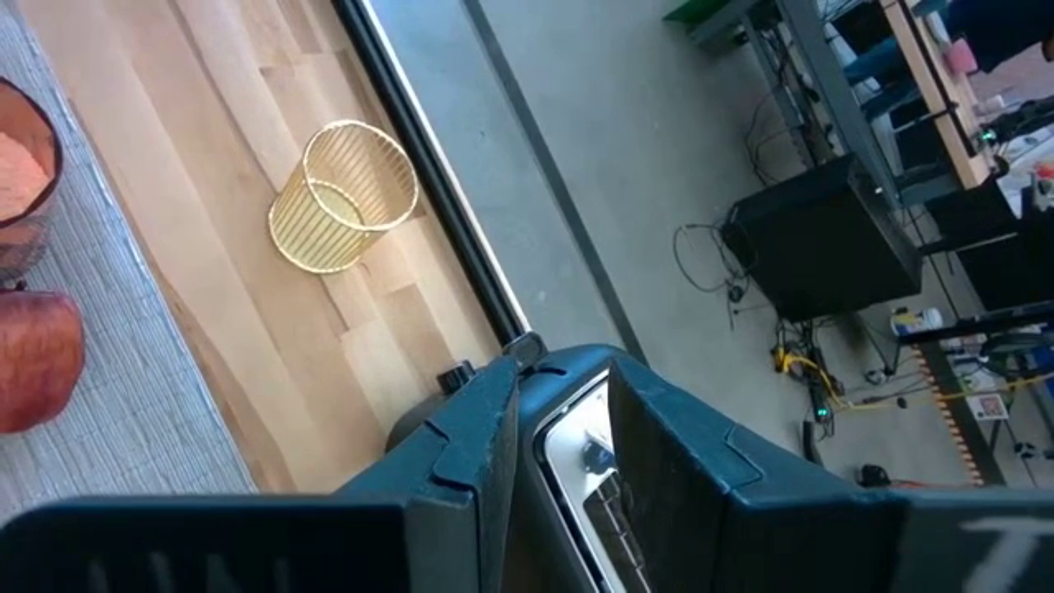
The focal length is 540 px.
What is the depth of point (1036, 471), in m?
3.840
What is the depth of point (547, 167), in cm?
184.5
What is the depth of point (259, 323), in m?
0.389
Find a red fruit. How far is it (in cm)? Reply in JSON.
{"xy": [41, 330], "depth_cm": 27.4}
